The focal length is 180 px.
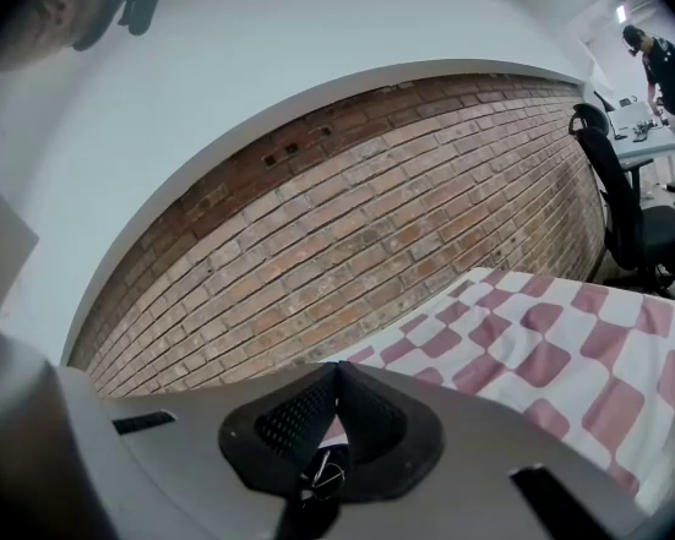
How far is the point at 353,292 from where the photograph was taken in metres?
0.539

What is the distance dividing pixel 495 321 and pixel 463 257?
0.984ft

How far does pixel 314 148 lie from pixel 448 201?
0.455 meters

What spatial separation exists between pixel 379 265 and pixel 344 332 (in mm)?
229

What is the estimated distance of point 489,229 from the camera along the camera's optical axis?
0.542 m

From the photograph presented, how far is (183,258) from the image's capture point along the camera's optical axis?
1.670 ft

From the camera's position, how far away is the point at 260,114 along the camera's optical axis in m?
0.358

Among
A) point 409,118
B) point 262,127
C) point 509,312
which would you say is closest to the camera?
point 509,312

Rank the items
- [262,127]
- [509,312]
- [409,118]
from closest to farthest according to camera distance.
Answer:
1. [509,312]
2. [262,127]
3. [409,118]

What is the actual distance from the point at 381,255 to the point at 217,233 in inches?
19.71

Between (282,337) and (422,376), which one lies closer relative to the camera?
(422,376)

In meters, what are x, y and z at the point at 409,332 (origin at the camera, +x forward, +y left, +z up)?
(0.457, -0.191, -0.166)

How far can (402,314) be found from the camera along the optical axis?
1.806ft

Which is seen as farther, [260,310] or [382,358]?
[260,310]

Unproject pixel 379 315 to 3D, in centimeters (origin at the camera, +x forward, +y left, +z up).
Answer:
(54.8, -12.7, -13.9)

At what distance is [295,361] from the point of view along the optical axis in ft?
1.814

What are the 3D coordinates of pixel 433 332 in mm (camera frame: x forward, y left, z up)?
(399, -227, -149)

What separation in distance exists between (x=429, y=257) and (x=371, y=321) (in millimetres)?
267

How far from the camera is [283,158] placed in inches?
19.54

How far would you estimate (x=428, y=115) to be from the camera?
1.636 feet

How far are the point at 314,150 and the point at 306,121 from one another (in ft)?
0.349

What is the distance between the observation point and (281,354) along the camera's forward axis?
1.801ft

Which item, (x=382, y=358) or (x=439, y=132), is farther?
(x=439, y=132)
